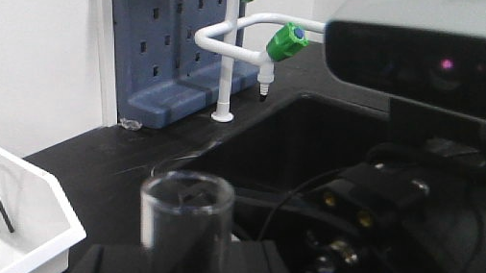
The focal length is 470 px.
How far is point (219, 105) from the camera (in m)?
0.937
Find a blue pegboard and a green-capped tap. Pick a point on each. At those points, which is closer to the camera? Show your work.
Blue pegboard: pixel (166, 75), depth ≈ 96.7 cm
Green-capped tap: pixel (287, 40), depth ≈ 65.3 cm
Compare the depths: 65.3 < 96.7
Closer to the camera: green-capped tap
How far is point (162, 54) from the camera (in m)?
0.933
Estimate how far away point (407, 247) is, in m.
0.175
